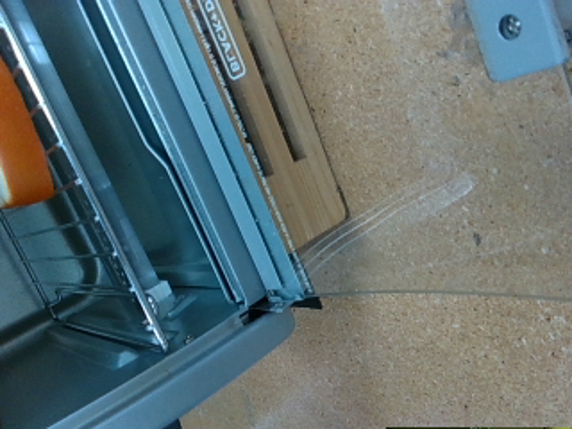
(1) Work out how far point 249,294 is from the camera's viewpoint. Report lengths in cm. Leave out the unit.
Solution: 28.8
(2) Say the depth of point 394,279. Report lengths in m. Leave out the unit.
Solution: 0.324
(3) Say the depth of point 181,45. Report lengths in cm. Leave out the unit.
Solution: 26.2
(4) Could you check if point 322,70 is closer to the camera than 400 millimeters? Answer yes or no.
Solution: yes
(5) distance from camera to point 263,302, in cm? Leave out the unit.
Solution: 29.4
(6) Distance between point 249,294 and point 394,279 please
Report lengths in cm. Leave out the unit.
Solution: 9.0
